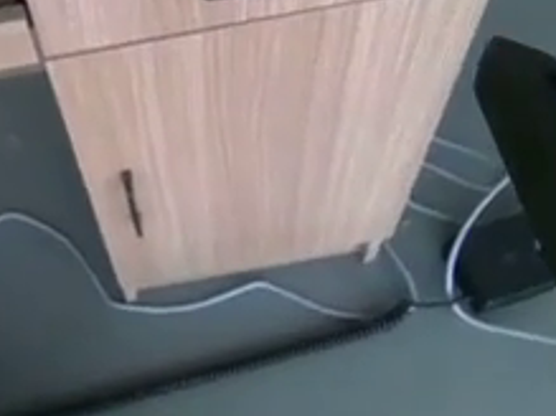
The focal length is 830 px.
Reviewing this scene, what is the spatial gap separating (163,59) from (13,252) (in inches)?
20.27

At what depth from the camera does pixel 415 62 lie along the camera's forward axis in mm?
713

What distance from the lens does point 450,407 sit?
1.051 m

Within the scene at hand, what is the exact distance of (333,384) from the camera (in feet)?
3.428

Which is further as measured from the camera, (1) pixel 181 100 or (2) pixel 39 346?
(2) pixel 39 346

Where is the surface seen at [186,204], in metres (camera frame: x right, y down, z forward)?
(-0.090, -0.004, 0.815)

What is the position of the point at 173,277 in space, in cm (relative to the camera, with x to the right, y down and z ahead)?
(-12.4, 8.2, 98.2)

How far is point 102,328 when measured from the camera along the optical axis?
983 mm

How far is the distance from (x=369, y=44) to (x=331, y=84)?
53 mm

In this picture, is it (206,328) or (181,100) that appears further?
(206,328)

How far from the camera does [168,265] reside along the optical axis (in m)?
0.939

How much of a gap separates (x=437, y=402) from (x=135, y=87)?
60.5cm

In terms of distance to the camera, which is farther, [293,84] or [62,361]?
[62,361]

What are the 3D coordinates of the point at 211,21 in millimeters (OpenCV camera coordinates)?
(-46, -131, 578)

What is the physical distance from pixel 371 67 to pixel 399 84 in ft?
0.178

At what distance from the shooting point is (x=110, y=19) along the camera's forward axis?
539mm

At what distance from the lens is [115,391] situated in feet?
3.195

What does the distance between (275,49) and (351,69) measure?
8.4cm

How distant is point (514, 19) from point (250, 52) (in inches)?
31.46

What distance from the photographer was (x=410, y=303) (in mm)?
1089

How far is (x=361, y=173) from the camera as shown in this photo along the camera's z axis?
0.869m
